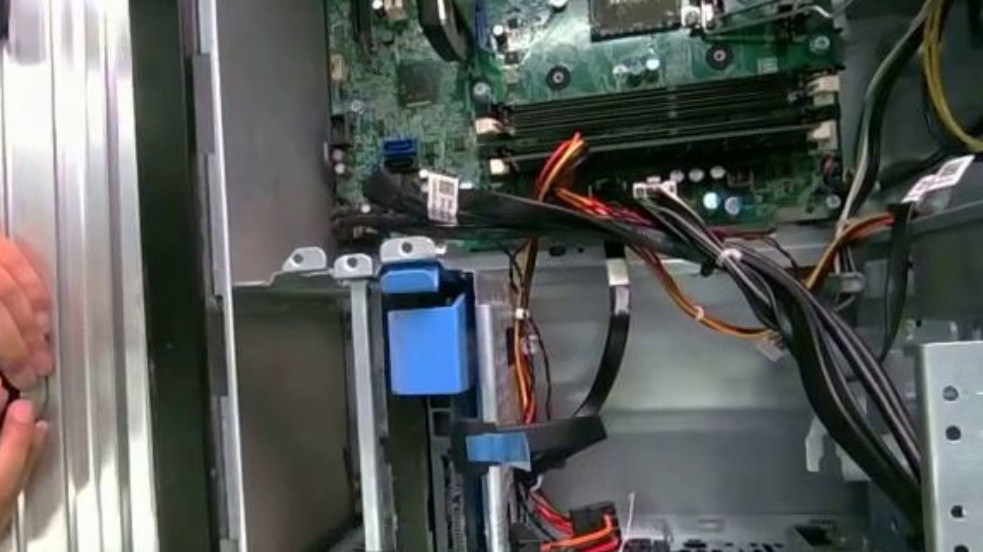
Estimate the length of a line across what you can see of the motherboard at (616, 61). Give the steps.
True size ≈ 24.3 cm
Opposite edges: (330, 61), (836, 61)
Size in pixels = 836 − 330 = 506 px
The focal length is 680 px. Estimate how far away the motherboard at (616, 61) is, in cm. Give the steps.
Depth = focal length × true size ÷ size in pixels = 680 × 24.3 ÷ 506 = 32.7 cm
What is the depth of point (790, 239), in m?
0.318
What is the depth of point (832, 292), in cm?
28.5
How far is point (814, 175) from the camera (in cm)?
30.8
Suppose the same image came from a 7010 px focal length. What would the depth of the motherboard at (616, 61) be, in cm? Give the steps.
Depth = focal length × true size ÷ size in pixels = 7010 × 24.3 ÷ 506 = 336.6 cm
